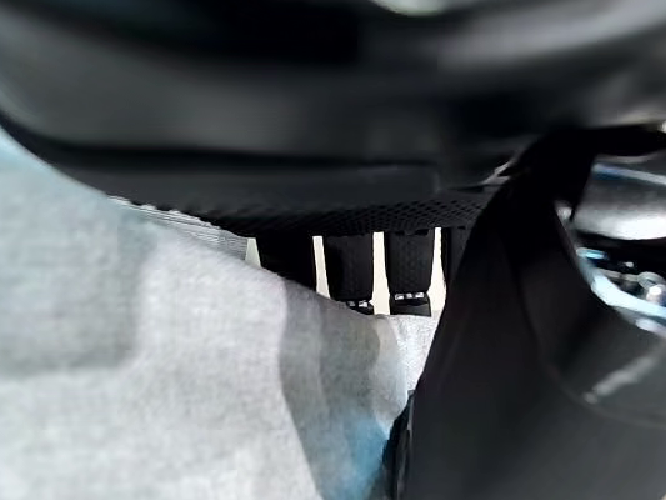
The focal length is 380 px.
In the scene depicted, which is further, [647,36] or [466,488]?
[466,488]

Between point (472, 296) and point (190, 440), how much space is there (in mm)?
55

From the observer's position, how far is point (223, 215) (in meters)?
0.08

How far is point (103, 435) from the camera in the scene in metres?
0.06

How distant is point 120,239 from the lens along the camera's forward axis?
7.0 centimetres

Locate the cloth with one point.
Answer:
[145,401]

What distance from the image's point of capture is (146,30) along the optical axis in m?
0.05

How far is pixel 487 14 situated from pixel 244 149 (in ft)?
0.12

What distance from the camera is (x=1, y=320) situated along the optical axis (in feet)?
0.18

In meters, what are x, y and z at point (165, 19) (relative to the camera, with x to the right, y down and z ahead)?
(-0.018, -0.025, 0.045)

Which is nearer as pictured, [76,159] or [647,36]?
[647,36]

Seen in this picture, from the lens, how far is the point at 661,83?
4.3 cm

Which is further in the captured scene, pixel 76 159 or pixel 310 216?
pixel 310 216

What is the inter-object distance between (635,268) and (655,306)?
11 mm

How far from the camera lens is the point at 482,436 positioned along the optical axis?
57 millimetres

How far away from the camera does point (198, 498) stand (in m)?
0.06

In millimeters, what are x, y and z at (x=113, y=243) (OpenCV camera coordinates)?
(-37, -1, 69)

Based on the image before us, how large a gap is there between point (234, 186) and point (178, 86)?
0.065 ft
